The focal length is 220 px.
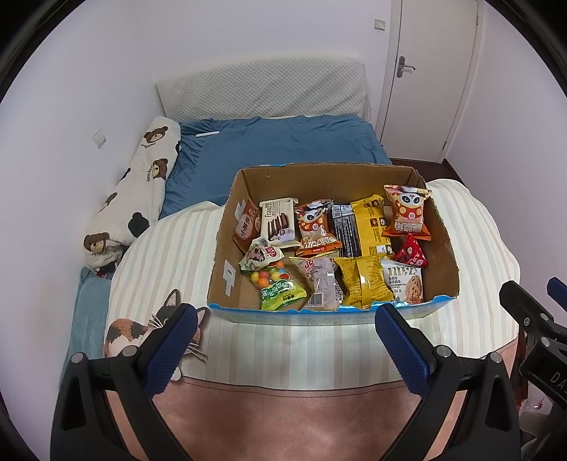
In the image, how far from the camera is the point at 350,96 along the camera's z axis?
1241mm

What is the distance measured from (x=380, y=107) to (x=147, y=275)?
5.876 ft

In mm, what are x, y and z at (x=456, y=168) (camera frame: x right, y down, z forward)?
(1690, -702, 1578)

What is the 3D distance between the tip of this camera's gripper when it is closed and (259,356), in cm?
22.0

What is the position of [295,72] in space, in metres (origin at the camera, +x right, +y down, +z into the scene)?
(0.063, -1.100, 1.120)

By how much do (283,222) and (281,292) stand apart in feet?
0.411

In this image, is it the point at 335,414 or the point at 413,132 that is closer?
the point at 335,414

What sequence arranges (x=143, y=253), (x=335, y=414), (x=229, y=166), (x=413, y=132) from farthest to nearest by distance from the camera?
1. (x=413, y=132)
2. (x=229, y=166)
3. (x=143, y=253)
4. (x=335, y=414)

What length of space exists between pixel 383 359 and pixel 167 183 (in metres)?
1.190

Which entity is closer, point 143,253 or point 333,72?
point 143,253

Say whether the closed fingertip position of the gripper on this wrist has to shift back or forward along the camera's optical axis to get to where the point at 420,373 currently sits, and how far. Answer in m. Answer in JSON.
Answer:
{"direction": "back", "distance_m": 0.069}

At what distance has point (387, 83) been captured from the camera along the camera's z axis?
118.2 centimetres

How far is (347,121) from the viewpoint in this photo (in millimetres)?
1281

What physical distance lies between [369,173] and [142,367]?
39.9cm

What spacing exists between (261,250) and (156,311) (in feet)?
0.754

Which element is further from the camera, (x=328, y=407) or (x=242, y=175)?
(x=242, y=175)

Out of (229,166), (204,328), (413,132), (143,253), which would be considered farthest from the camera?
(413,132)

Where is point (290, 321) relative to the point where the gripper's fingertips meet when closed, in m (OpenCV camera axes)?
(0.006, 0.078, 0.157)

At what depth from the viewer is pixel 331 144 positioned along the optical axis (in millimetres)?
1162

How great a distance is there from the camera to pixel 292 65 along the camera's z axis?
3.550ft

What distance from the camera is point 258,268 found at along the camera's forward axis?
346 millimetres

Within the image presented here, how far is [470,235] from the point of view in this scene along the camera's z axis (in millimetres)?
343

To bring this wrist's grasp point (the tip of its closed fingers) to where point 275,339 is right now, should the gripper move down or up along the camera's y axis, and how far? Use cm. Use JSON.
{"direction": "down", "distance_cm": 11.5}

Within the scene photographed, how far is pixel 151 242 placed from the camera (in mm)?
419

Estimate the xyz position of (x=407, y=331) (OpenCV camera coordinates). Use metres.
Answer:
(0.056, 0.042, 0.083)

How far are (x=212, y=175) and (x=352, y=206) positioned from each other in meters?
0.877

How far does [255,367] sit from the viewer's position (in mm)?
287
